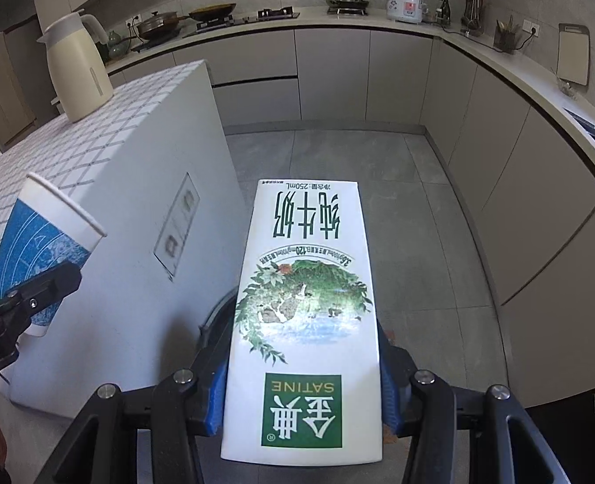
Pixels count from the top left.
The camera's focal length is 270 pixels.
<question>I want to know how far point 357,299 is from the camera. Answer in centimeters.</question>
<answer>9.7</answer>
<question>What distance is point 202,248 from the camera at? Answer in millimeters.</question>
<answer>546</answer>
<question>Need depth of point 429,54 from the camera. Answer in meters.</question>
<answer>1.182</answer>
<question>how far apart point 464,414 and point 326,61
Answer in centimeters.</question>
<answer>170.0</answer>
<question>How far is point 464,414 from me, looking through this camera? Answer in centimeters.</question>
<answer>5.6</answer>
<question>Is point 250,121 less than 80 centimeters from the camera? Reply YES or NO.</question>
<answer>NO</answer>
